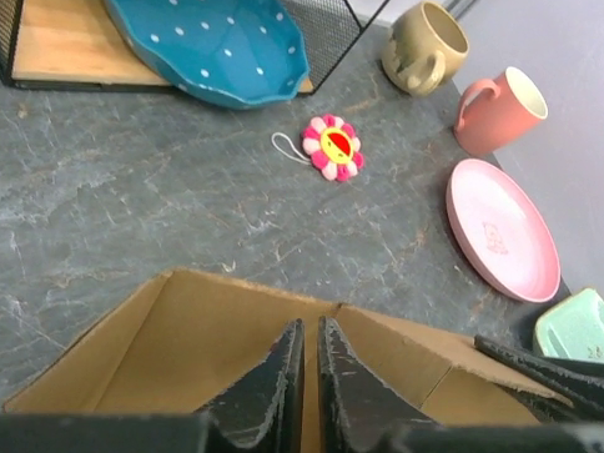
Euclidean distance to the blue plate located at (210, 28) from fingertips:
392 millimeters
